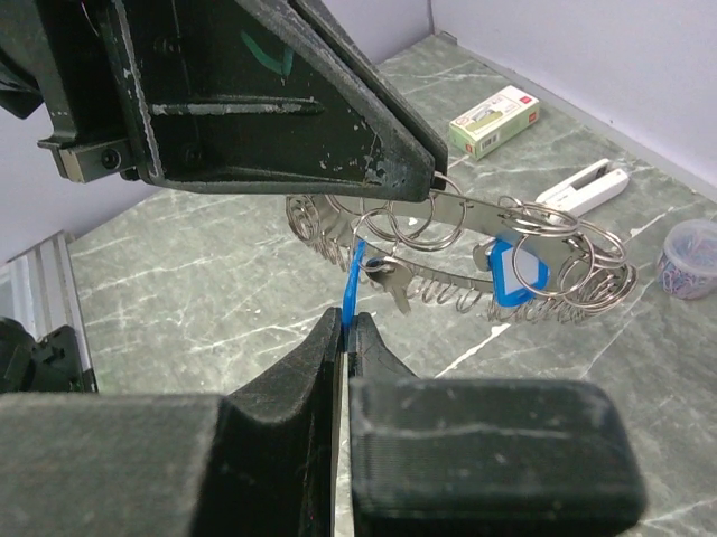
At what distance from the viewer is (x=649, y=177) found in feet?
1.72

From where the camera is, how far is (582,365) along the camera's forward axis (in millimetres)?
423

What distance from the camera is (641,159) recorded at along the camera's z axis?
0.54 meters

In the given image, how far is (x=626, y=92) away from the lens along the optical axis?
0.55m

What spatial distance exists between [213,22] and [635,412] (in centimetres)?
44.0

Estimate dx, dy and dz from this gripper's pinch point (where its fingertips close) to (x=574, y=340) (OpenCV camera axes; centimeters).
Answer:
(21.0, 5.8, 28.8)

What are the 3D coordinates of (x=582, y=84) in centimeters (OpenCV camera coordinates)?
(29.5, -24.9, 60.0)

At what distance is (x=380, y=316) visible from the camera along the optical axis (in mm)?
499

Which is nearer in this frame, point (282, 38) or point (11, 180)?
point (282, 38)

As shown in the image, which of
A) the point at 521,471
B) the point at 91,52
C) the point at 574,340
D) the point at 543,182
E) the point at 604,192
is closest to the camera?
the point at 521,471

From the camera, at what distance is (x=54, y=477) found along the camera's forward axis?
3.0 cm

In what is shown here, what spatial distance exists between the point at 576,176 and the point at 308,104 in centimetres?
47.3

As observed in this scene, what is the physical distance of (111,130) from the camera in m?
0.13

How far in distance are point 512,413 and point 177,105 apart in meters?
0.12

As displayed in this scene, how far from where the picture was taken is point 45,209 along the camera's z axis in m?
0.67

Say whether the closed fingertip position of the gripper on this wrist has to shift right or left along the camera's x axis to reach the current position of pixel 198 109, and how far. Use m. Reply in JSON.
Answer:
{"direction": "left", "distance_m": 0.044}

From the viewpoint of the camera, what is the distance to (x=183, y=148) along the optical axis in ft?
0.43

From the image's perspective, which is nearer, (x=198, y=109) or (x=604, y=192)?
(x=198, y=109)

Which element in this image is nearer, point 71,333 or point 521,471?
point 521,471

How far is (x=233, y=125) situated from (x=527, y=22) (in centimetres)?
63.2

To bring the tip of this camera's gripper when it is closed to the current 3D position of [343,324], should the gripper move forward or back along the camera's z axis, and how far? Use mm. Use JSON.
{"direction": "back", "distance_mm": 22}

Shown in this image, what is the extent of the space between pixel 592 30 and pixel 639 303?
13.51 inches

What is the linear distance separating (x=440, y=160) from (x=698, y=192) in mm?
522

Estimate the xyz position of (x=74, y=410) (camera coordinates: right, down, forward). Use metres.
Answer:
(-0.022, 0.011, 0.033)

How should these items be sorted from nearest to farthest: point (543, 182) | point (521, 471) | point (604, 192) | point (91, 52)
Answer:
point (521, 471) < point (91, 52) < point (604, 192) < point (543, 182)

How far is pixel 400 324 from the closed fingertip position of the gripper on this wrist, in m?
0.34

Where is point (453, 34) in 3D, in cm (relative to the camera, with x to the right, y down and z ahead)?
(15.2, -40.9, 77.2)
